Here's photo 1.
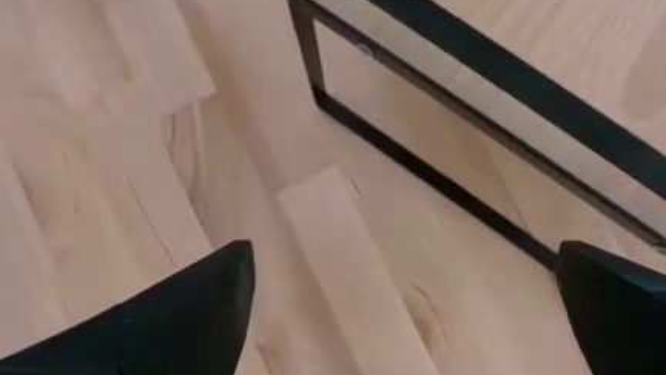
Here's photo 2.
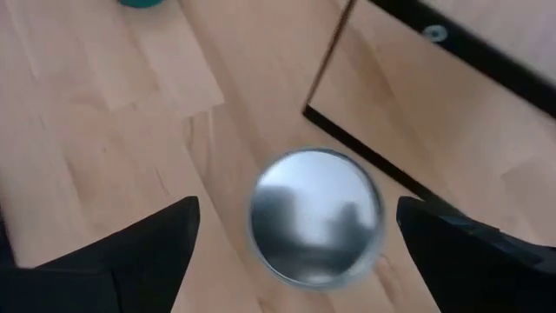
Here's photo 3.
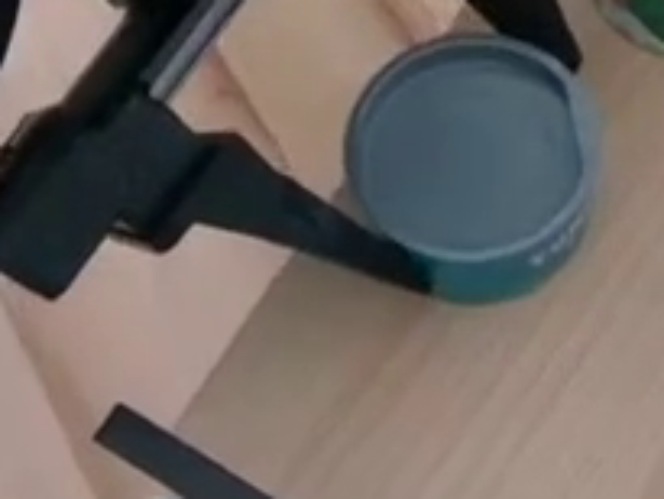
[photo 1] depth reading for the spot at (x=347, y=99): 33 centimetres
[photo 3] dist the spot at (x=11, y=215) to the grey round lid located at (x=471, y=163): 12 centimetres
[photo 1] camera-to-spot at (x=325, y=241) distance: 32 centimetres
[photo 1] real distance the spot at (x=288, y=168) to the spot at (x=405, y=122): 8 centimetres
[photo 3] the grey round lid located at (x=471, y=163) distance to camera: 27 centimetres
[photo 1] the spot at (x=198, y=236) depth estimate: 32 centimetres
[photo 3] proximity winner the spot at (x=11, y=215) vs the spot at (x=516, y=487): the spot at (x=11, y=215)
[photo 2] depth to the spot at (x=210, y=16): 26 centimetres
